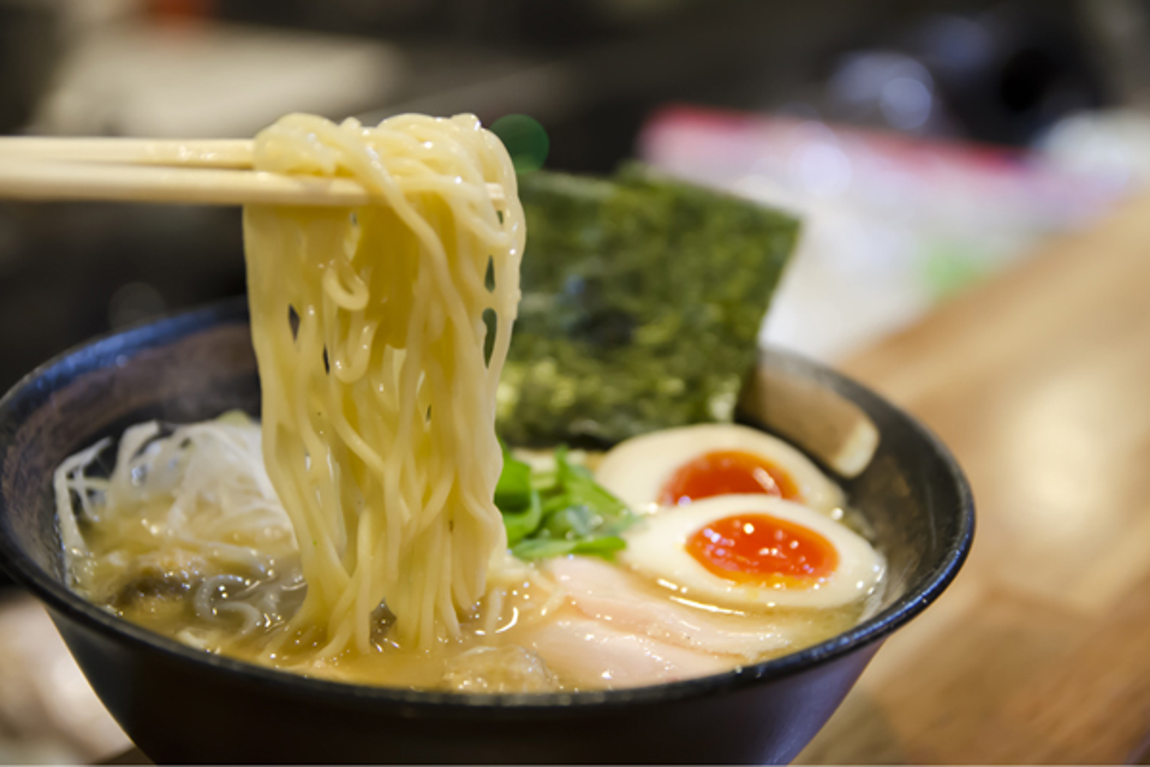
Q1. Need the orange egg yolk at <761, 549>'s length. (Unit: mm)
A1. 30 mm

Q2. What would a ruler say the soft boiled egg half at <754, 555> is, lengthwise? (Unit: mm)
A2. 51 mm

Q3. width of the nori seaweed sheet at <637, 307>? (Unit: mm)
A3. 73 mm

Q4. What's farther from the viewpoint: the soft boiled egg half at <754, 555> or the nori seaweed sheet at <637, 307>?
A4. the nori seaweed sheet

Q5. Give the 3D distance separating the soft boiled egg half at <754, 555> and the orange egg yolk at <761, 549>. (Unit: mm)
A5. 2 mm

